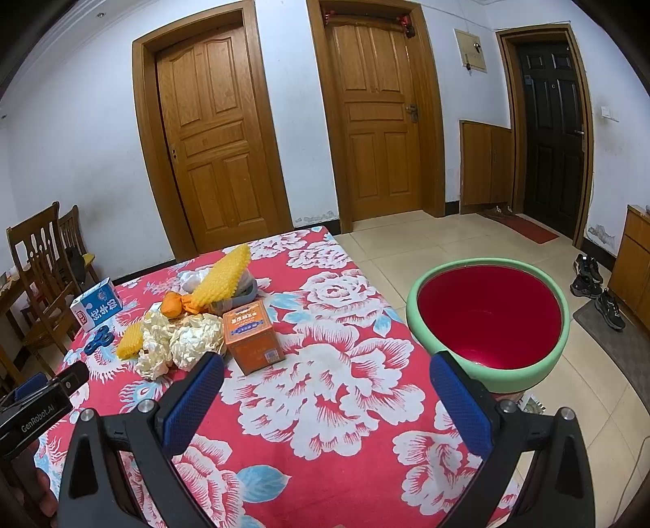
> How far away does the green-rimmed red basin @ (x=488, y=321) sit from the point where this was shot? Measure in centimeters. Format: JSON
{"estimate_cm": 40.7}
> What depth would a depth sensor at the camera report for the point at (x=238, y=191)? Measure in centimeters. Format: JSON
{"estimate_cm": 182.5}
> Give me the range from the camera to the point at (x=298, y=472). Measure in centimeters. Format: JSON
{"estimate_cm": 13.7}
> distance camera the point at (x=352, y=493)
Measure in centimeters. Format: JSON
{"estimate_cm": 11.8}
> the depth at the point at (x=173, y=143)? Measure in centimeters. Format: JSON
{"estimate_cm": 151.3}
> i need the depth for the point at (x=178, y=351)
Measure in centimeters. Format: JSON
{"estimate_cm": 20.2}
